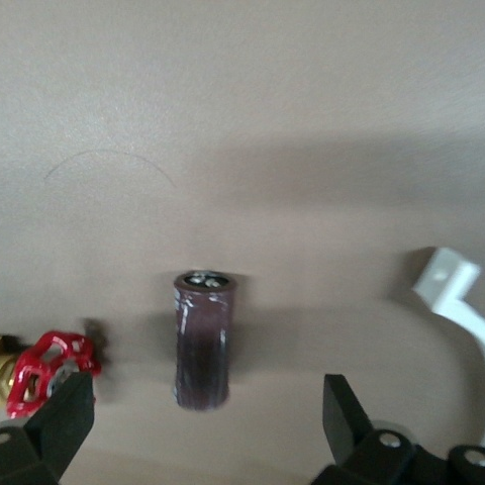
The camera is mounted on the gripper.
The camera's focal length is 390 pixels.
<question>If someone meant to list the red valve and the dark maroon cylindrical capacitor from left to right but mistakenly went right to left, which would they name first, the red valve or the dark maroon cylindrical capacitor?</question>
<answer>the dark maroon cylindrical capacitor</answer>
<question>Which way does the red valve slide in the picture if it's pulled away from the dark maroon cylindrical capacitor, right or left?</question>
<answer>left</answer>
